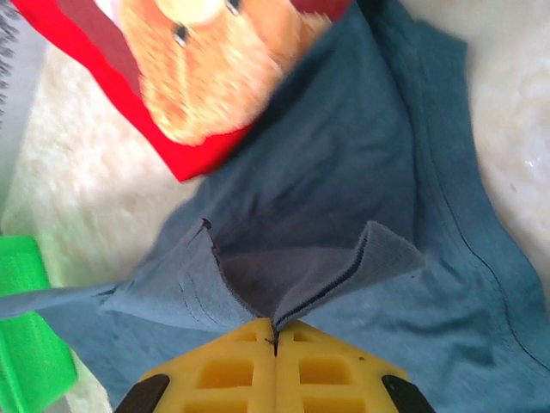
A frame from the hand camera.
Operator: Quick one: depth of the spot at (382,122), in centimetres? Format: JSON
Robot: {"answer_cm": 18}
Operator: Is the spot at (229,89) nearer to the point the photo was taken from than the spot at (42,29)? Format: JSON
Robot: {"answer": true}
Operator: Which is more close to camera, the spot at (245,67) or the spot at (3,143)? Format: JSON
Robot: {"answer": "spot at (245,67)"}
